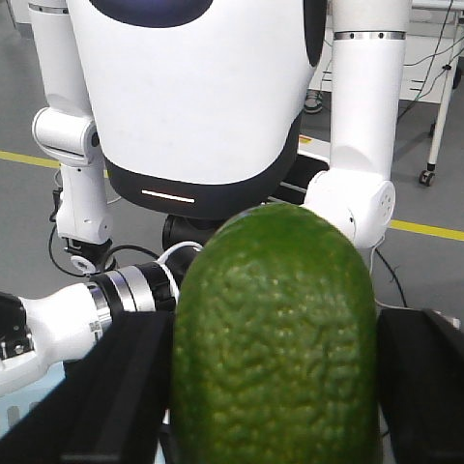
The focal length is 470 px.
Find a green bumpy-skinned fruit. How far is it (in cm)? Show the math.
Position in the image: (274, 345)
Edge pixels: (174, 333), (375, 333)
Span in the image = 375 − 174 = 201 px
Real span ≈ 4.4 cm
Depth = focal length × real span / span in the image = 470 × 4.4 / 201 = 10.3 cm
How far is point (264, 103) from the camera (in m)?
0.572
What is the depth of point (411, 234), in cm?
192.7
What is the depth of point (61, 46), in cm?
69.7
